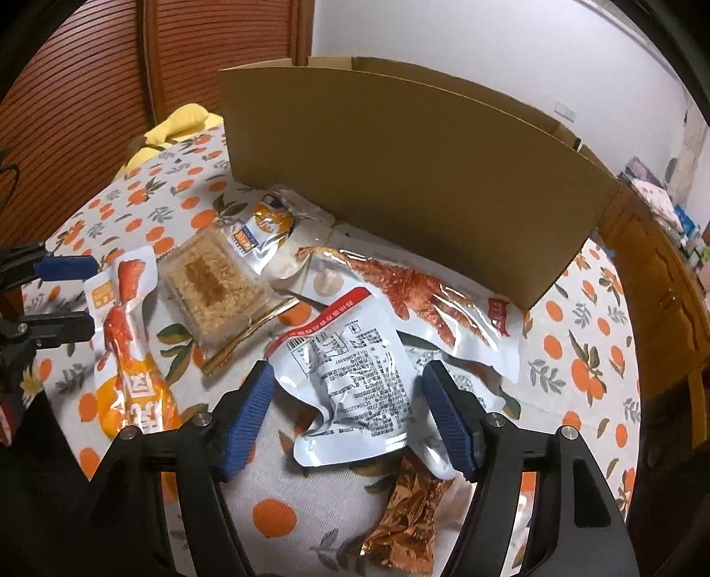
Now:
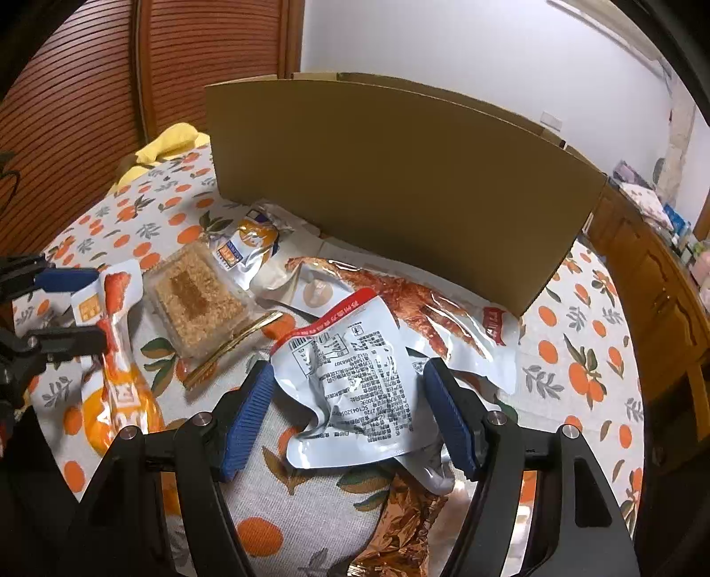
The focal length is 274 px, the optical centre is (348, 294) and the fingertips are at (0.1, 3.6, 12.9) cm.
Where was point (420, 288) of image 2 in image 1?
[429, 278]
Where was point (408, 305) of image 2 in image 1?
[416, 295]
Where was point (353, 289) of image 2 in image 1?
[362, 279]
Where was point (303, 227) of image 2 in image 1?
[318, 214]
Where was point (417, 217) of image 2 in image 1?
[429, 209]
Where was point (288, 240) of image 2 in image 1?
[299, 228]
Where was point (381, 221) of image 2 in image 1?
[393, 211]
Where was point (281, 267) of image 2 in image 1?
[291, 257]
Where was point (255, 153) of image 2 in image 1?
[271, 138]
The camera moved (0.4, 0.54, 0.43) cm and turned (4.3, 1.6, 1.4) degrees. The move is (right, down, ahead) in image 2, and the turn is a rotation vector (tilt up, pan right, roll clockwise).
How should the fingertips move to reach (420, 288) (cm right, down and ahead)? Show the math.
In image 1: (429, 278)
Lens distortion: small
With the camera's turn undone = (429, 278) rotated by (-4.3, -1.6, -1.4) degrees = (420, 297)
Disparity in y = 297 - 288 = 9 px, too small to triangulate
Depth ≈ 16.1 cm
Right of the camera ≈ 4.4 cm
Down from the camera ≈ -0.4 cm
Offset = (right, down, depth) - fingertips = (4.4, -0.4, 16.1) - (0.1, 3.6, 12.9) = (4.3, -4.0, 3.2) cm
Would closing now pinch that exact spot? no
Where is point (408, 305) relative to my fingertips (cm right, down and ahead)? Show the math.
In image 1: (416, 295)
Lens distortion: small
With the camera's turn undone = (416, 295) rotated by (-4.3, -1.6, -1.4) degrees = (408, 314)
Disparity in y = 314 - 305 = 9 px, too small to triangulate
Depth ≈ 15.4 cm
Right of the camera = (x - centre x) · depth / focal length = (408 - 348) · 15.4 / 274 = 3.4 cm
Down from the camera = (y - centre y) · depth / focal length = (305 - 294) · 15.4 / 274 = 0.6 cm
Offset = (right, down, depth) - fingertips = (3.4, 0.6, 15.4) - (0.1, 3.6, 12.9) = (3.3, -3.0, 2.5) cm
Would closing now pinch that exact spot? no
